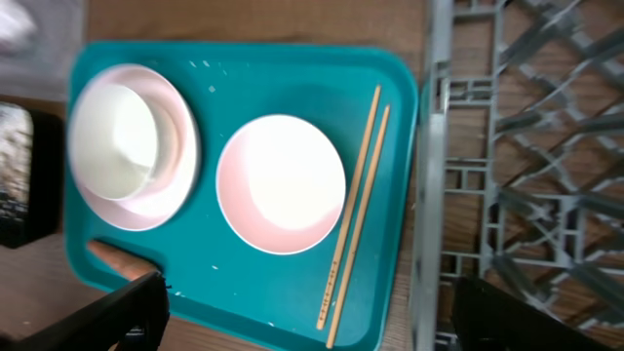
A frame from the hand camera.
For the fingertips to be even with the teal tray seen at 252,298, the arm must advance 18.3 centimetres.
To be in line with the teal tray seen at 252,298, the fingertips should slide 6.3 centimetres to the left.
